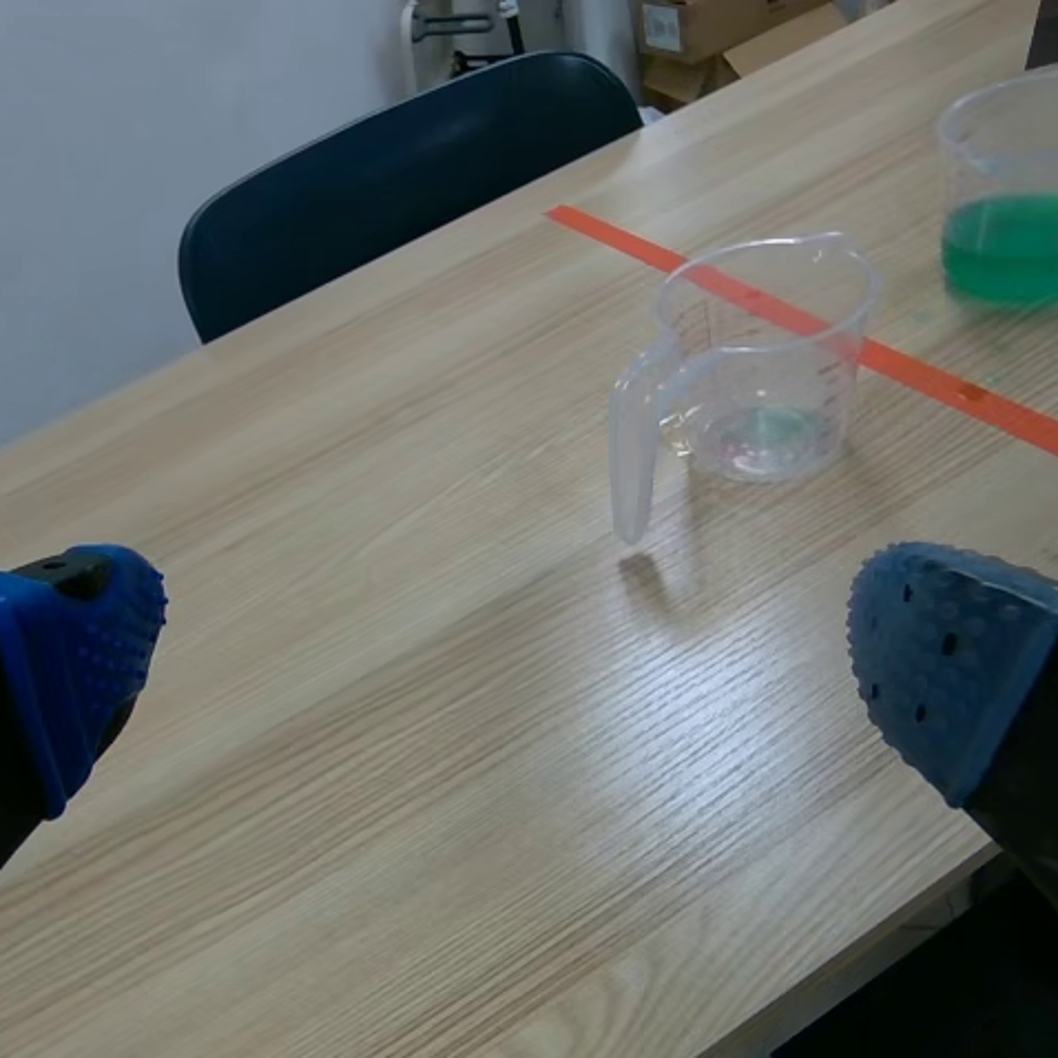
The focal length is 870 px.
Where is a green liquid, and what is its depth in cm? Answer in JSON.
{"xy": [1014, 249], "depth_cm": 43.2}
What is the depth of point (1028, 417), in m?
0.39
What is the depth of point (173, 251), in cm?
113.6
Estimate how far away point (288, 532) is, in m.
0.49
